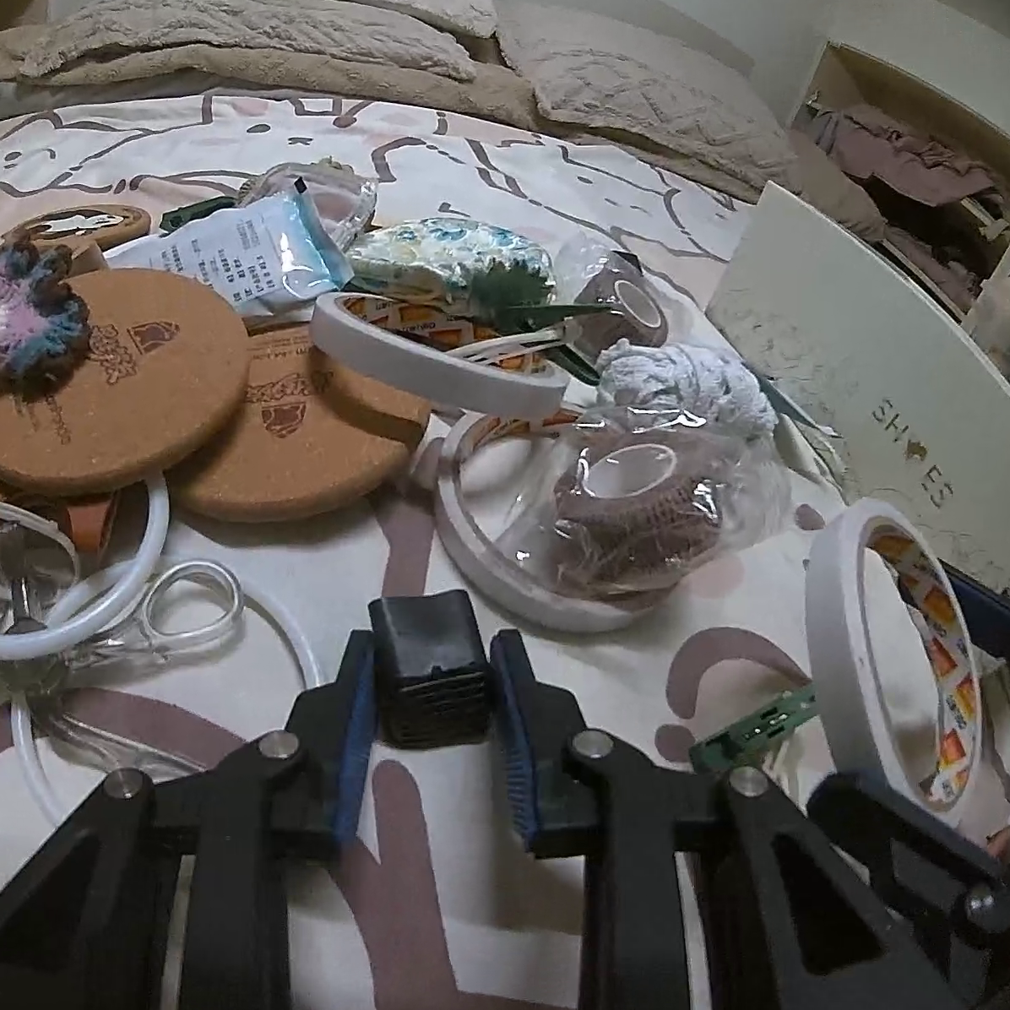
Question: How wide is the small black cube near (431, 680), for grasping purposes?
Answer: 2.4 centimetres

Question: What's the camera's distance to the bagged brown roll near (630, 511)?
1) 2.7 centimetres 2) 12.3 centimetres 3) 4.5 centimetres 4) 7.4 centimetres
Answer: 2) 12.3 centimetres

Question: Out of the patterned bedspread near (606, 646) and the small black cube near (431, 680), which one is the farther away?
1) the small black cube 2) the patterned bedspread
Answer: 2) the patterned bedspread

